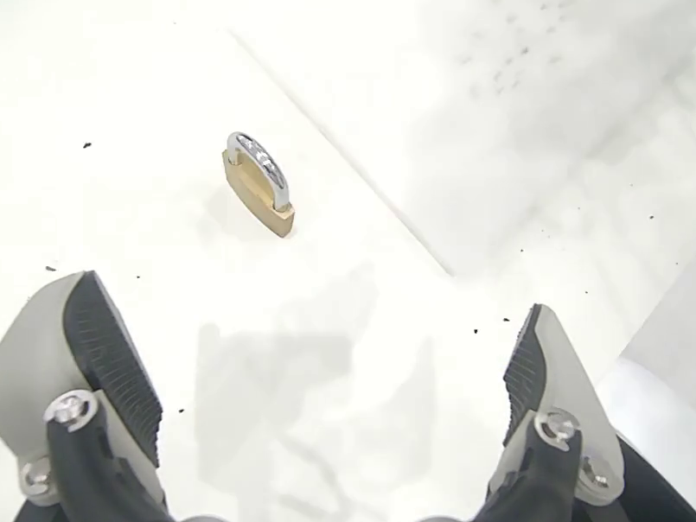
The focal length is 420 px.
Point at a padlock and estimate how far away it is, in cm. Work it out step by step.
Position in the image: (259, 195)
Edge pixels: (227, 140), (292, 226)
Size in pixels = sqrt((292 - 227)^2 + (226 - 140)^2) = 108 px
True size: about 5.1 cm
Depth = focal length * true size / size in pixels = 420 * 5.1 / 108 = 19.8 cm
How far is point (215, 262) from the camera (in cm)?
22.1
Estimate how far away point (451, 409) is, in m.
0.23
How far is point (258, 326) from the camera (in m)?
0.22
